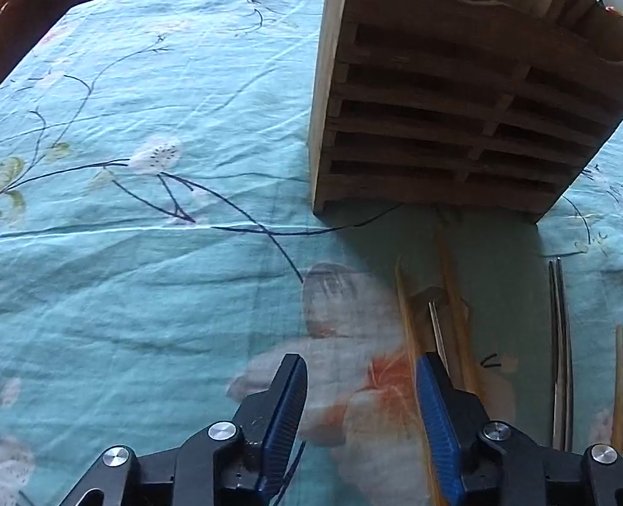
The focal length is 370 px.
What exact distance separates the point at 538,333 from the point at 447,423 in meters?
0.105

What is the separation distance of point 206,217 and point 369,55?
102 mm

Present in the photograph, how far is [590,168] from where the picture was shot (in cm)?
24.0

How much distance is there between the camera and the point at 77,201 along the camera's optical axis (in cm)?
16.5

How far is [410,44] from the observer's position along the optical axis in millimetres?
105

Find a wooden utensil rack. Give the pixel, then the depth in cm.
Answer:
(453,86), 11.9 cm

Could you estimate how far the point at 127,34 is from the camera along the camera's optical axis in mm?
275

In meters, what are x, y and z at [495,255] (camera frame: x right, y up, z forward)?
(0.095, -0.001, 0.175)

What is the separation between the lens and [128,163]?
0.597ft

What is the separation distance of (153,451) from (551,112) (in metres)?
0.208

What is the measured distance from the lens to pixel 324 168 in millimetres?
153

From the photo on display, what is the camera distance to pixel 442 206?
18.7 cm

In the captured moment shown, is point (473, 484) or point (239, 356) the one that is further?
point (239, 356)

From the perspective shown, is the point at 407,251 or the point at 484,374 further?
the point at 407,251

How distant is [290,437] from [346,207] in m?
0.116

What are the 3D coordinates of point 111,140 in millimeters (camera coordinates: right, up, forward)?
(-122, 67, 191)

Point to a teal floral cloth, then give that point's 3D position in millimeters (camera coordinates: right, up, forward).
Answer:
(107, 234), at (-97, 10, 157)

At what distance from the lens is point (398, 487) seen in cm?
11.2

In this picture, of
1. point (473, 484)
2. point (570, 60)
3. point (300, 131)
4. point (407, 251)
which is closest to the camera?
point (473, 484)
